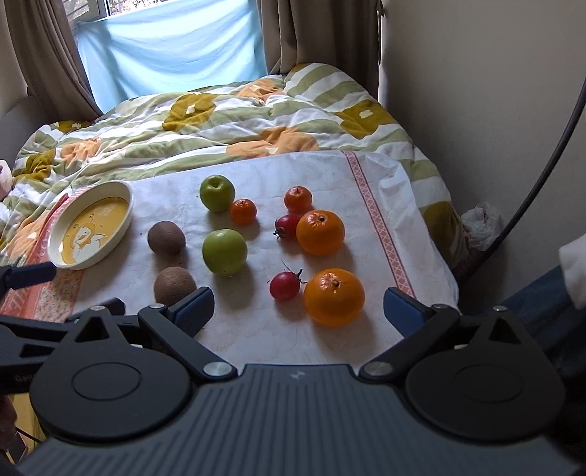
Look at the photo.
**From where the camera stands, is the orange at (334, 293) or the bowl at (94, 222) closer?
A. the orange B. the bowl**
A

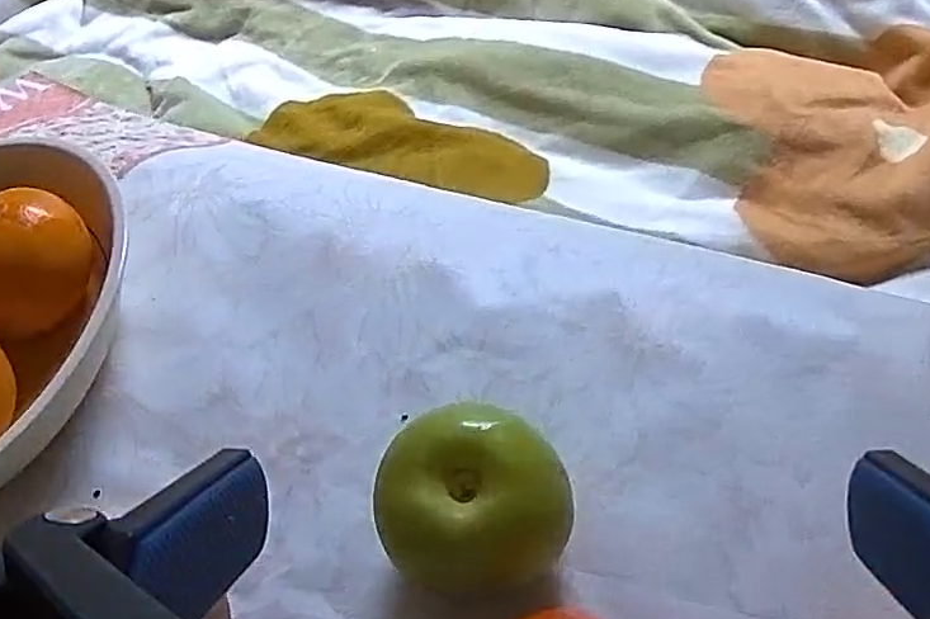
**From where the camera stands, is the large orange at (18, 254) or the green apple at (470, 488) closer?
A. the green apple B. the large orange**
A

